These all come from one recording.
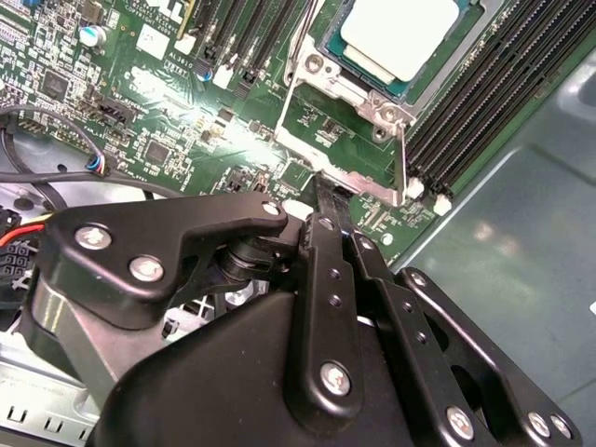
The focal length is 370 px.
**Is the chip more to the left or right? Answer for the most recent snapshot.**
Left.

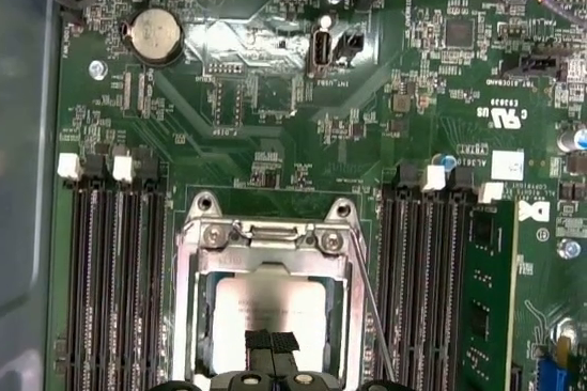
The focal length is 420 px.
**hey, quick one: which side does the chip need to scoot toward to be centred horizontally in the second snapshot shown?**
Left.

